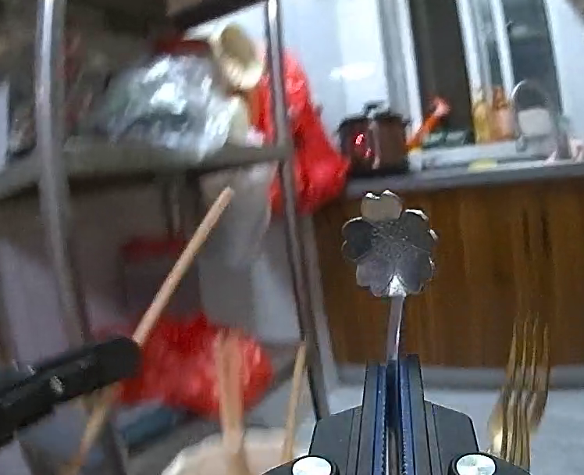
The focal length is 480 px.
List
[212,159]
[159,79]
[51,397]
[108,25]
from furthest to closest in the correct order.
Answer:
[108,25], [212,159], [159,79], [51,397]

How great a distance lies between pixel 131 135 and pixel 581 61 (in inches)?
72.89

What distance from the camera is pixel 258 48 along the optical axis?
1435 millimetres

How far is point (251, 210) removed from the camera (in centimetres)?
114.0

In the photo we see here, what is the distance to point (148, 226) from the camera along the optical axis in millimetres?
1124

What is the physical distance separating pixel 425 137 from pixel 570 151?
72.5cm

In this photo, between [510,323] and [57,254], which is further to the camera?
[510,323]

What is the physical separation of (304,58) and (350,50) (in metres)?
0.343

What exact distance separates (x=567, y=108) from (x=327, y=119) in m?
1.029

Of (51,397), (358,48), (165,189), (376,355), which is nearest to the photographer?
(51,397)

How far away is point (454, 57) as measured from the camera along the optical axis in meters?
2.088

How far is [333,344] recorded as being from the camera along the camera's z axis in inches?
73.02

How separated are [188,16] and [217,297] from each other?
73.6 centimetres

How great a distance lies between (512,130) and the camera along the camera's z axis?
190.1 centimetres

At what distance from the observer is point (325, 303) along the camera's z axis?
184.0 centimetres

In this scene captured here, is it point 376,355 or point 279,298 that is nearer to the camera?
point 279,298

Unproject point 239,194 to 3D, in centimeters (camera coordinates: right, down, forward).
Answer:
(-12.2, -9.8, 109.4)

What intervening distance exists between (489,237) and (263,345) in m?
0.863

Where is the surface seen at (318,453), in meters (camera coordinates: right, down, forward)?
(0.004, 0.042, 0.087)

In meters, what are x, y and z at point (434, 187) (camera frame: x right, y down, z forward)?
(0.468, -0.170, 1.541)

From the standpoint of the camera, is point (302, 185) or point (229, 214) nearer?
point (229, 214)

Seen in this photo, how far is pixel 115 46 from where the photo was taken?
1.029 m

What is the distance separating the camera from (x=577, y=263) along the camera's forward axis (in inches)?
52.35
